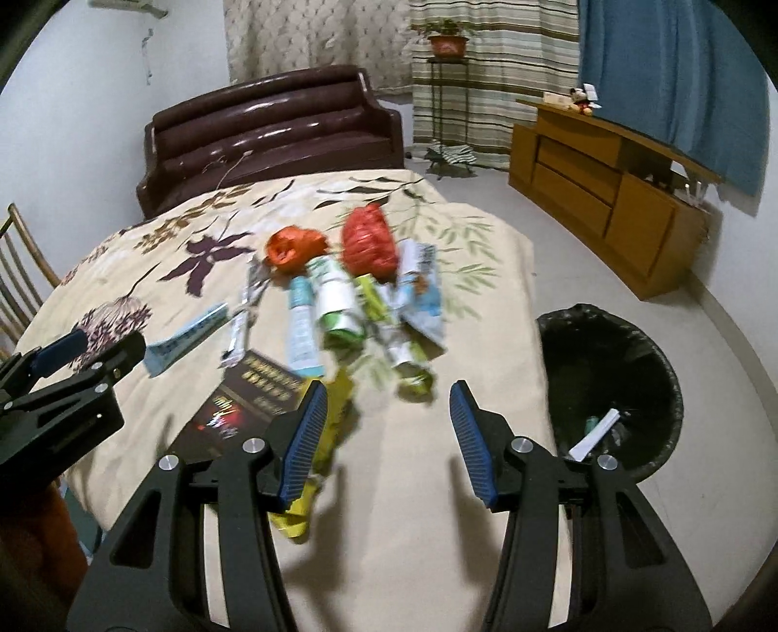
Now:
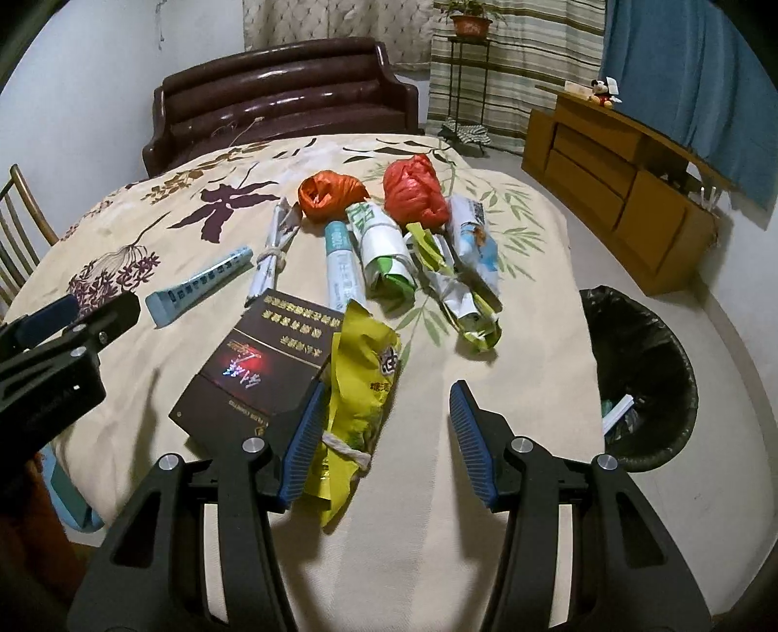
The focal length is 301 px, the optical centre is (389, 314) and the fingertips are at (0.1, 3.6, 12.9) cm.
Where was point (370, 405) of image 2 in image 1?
[324, 448]
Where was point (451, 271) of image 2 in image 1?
[395, 320]
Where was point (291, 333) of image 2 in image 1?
[264, 394]
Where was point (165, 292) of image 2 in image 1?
[156, 346]
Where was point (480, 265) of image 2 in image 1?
[420, 313]
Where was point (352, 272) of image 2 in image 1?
[308, 327]
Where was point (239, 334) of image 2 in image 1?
[222, 392]
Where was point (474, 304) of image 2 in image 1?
[409, 353]
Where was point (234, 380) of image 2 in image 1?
[216, 431]
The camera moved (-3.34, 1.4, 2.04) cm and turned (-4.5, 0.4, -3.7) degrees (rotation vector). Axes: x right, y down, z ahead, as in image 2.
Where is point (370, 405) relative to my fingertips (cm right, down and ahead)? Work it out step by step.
Match in image 1: (324, 448)
Lens distortion: too large to triangulate
Depth ≈ 11.2 cm
Right of the camera = (x - centre x) * depth / focal length = (370 - 389) * 11.2 / 301 = -0.7 cm
Down from the camera = (y - centre y) * depth / focal length = (405 - 314) * 11.2 / 301 = 3.4 cm
From the fingertips = (right, down, depth) - fingertips = (-0.7, 3.4, 11.2) - (0.1, 3.6, 12.9) = (-0.8, -0.2, -1.7) cm
Between the fingers? yes
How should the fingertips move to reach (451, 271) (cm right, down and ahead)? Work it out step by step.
Match in image 1: (395, 320)
Lens distortion: small
Without the rotation = (395, 320) rotated by (4.5, -0.4, 3.7) degrees = (393, 297)
Disparity in x = 393 - 451 = -58 px
Pixels from centre = 393 - 389 = 4 px
Depth = (focal length * move right - pixels from centre * move ahead) / disparity = (301 * (-3.34) - 4 * 2.04) / (-58) = (-1005.34 - 8.16) / (-58) = -1013.5 / (-58) = 17.5 cm
Right of the camera = (x - centre x) * depth / focal length = (451 - 389) * 17.5 / 301 = 3.6 cm
Down from the camera = (y - centre y) * depth / focal length = (271 - 314) * 17.5 / 301 = -2.5 cm
From the fingertips = (right, down, depth) - fingertips = (3.6, -2.5, 17.5) - (0.1, 3.6, 12.9) = (3.5, -6.1, 4.6) cm
Between the fingers? no
